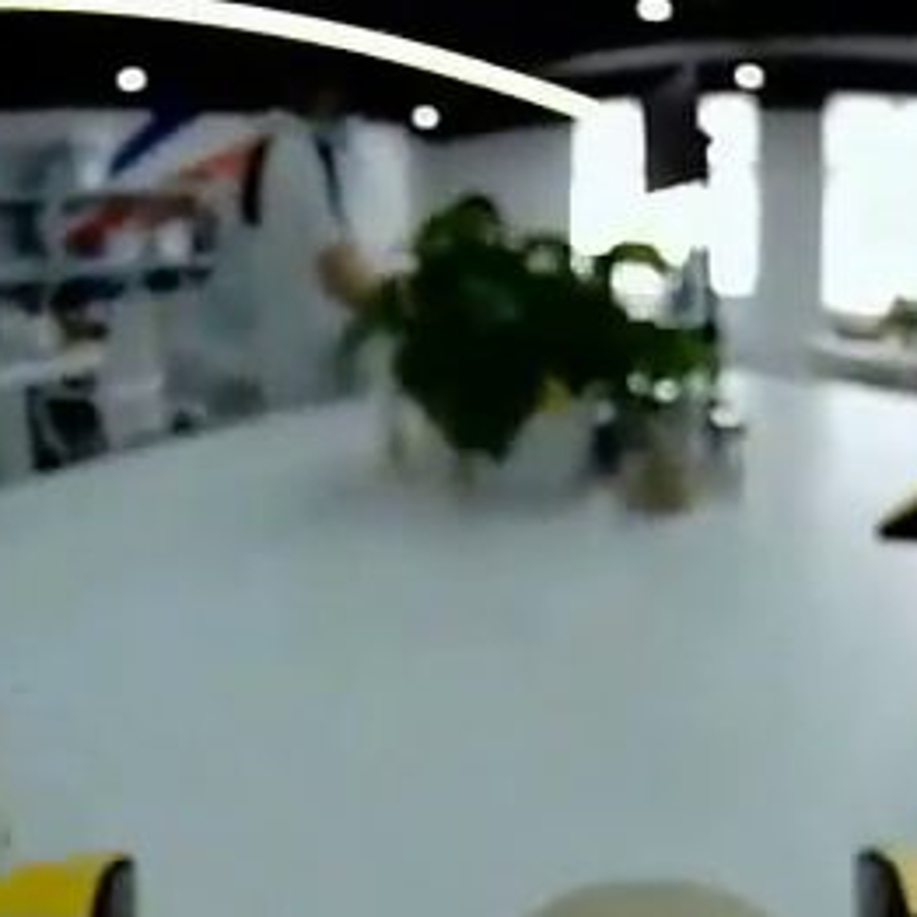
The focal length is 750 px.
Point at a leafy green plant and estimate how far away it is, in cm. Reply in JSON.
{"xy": [498, 323], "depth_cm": 64.9}
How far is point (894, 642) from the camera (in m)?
0.471
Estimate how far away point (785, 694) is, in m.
0.420
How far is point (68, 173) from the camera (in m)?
4.127
